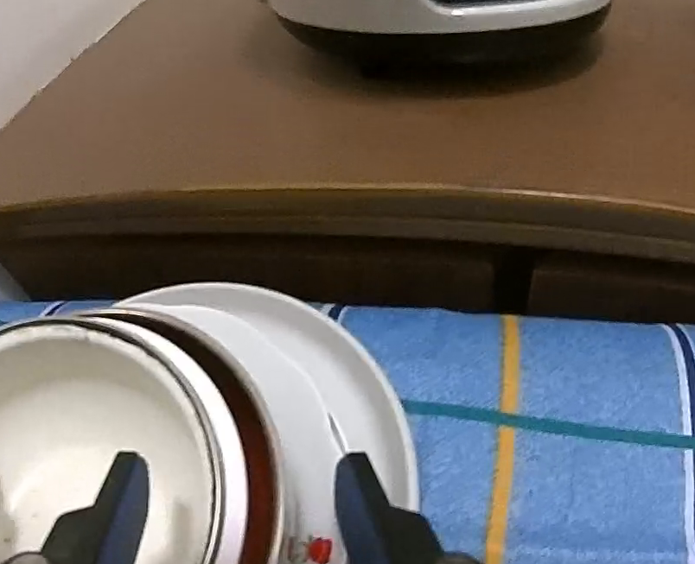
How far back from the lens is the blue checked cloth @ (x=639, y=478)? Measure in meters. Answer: 0.163 m
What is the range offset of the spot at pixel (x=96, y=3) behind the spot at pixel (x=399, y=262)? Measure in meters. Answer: 0.197 m
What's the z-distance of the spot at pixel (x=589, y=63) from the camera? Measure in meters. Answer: 0.265 m
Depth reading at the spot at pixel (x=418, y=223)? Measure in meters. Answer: 0.224 m
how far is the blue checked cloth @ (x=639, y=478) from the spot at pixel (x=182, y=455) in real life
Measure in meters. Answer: 0.159 m
